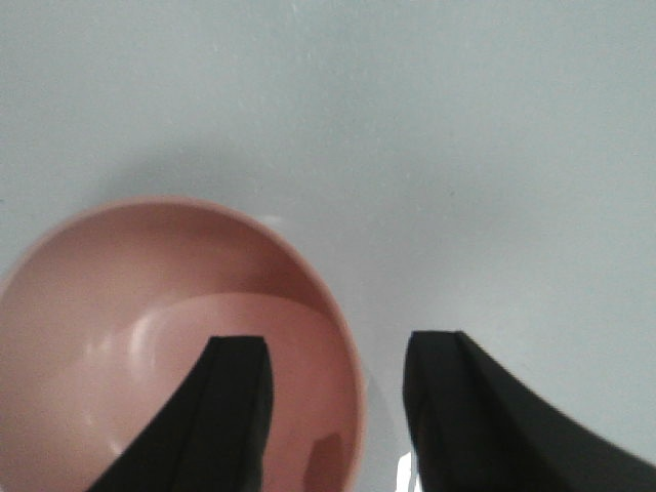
**Question:** Let me know the depth of pixel (89, 287). Give it in inches. Tell me briefly.
**Answer:** Depth: 7.5 inches.

**Question:** Looking at this photo, what's the depth of pixel (79, 273), in inches? Answer in a sentence.
**Answer:** I'd estimate 7.2 inches.

**Question:** Estimate the distance that separates pixel (441, 77) and pixel (188, 174). Give it in inches. Tell me briefly.
**Answer:** About 4.6 inches apart.

**Question:** does pixel (441, 77) sit further than 20 inches away from the lens
**Answer:** No

**Question:** What distance separates pixel (113, 169) from the camera, in inches? Tell me briefly.
**Answer:** Estimated at 9.0 inches.

**Question:** How far is pixel (145, 131) from pixel (113, 169), in inches? Answer in a sentence.
**Answer:** They're about 0.9 inches apart.

**Question:** Please estimate how far pixel (79, 273) lies from pixel (89, 287). Give it in inches. Answer in a sentence.
**Answer:** That's roughly 0.4 inches.

